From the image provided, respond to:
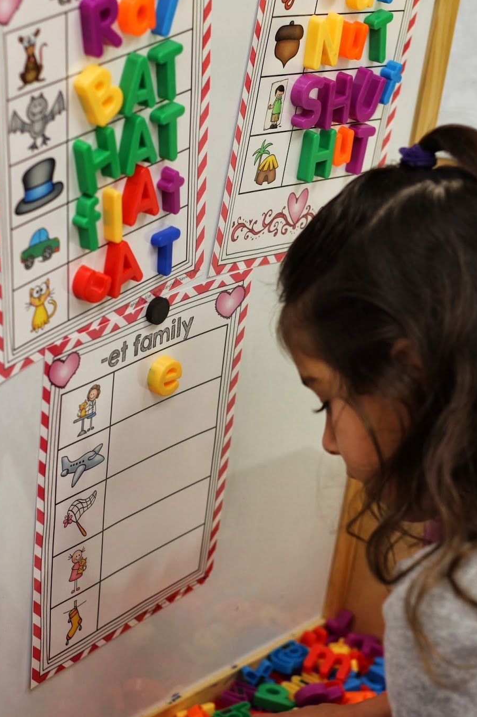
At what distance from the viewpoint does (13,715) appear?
0.92 meters

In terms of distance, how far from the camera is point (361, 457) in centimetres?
73

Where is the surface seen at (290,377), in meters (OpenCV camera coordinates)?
(0.06, 0.02, 1.07)

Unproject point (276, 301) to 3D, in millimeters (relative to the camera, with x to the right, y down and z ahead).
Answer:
(38, -56, 989)

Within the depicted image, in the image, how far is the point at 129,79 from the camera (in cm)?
72

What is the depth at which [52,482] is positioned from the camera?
85cm

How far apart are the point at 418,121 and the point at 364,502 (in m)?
0.44

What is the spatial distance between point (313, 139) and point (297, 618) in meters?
0.65

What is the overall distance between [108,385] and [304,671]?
1.88ft

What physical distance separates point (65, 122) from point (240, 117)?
0.67 feet

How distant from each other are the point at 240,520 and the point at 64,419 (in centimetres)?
34

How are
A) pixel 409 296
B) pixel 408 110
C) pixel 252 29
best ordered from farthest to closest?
pixel 408 110 → pixel 252 29 → pixel 409 296

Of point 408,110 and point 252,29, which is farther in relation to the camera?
point 408,110

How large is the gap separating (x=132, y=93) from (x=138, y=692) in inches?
25.7

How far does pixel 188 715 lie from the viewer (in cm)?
111

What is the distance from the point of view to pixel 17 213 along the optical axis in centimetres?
69

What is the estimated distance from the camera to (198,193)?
85 cm

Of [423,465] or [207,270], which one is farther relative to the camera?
[207,270]

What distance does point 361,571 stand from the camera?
1297mm

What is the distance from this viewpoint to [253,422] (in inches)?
41.4

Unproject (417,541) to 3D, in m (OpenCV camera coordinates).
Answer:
(0.18, 0.18, 1.00)

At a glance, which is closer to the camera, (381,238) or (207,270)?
(381,238)

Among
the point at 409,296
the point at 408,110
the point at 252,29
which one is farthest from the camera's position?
the point at 408,110
